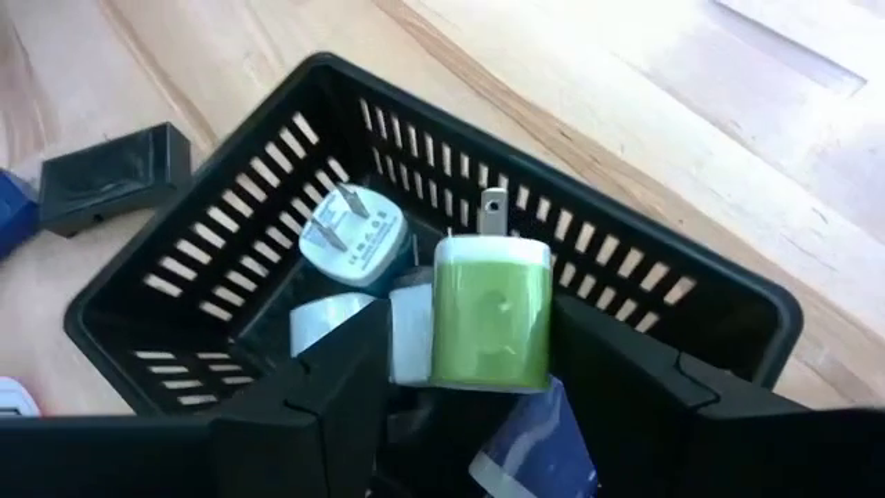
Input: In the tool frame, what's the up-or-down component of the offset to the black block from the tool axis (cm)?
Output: 1.6 centimeters up
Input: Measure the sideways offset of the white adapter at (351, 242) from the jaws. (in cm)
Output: 3.9 centimeters to the left
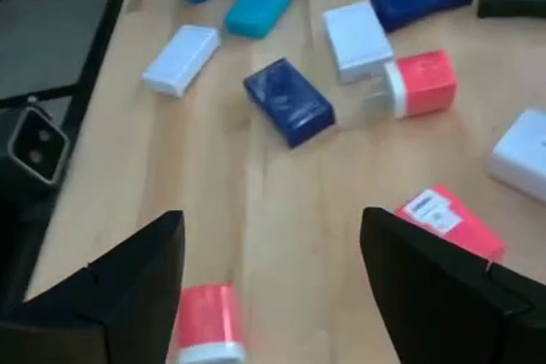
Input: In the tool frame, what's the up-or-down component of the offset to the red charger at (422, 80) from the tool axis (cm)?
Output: 1.3 centimeters up
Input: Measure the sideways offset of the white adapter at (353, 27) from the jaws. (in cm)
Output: 6.5 centimeters to the right
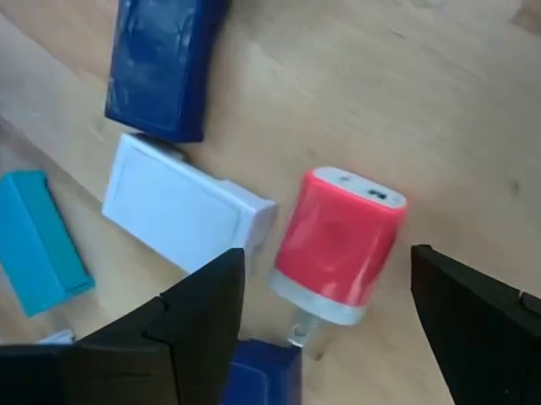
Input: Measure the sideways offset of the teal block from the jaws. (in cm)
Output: 13.4 centimeters to the left
